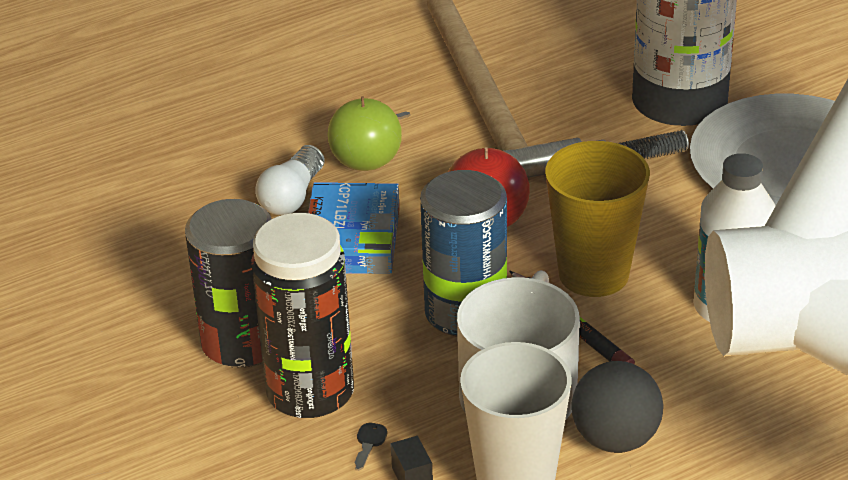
Input: Of the spot at <557, 420> and the hammer at <489, 92>, which has the smaller depth? Answer in a sentence.
Output: The spot at <557, 420> is nearer the lens.
Input: Of the bulb at <288, 181> and the spot at <485, 453>, which has the smaller depth? Answer in a sentence.
Output: The spot at <485, 453> is nearer the lens.
Input: Tell me if the spot at <225, 189> is farther away than the can at <226, 279>. Answer yes or no.
Output: Yes.
Input: distance from camera to the spot at <355, 299>? [cm] Answer in a sentence.
Output: I'd say 151 cm.
